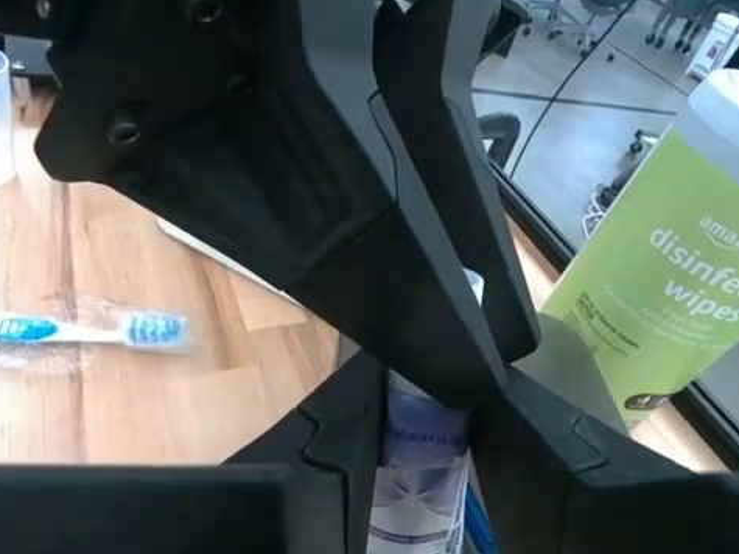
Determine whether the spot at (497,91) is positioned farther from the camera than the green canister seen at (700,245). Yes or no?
Yes
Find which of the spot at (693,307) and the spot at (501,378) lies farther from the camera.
The spot at (693,307)
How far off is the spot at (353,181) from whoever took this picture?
2.9 inches
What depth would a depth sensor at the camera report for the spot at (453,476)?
3.7 inches
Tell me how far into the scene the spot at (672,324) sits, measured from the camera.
10.9 inches
